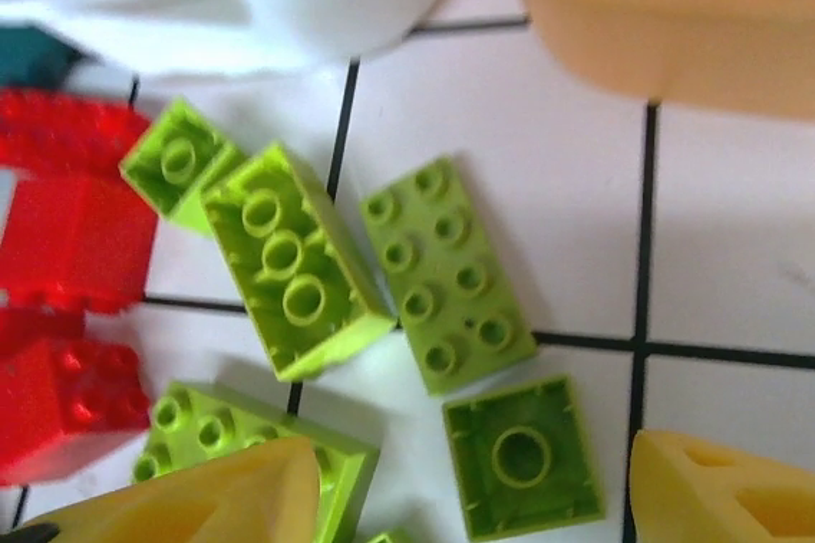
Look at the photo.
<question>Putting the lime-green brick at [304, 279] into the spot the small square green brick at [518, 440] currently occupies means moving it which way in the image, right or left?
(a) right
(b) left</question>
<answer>a</answer>
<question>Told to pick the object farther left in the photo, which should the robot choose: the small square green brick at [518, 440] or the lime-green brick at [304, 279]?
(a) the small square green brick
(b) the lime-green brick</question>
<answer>b</answer>
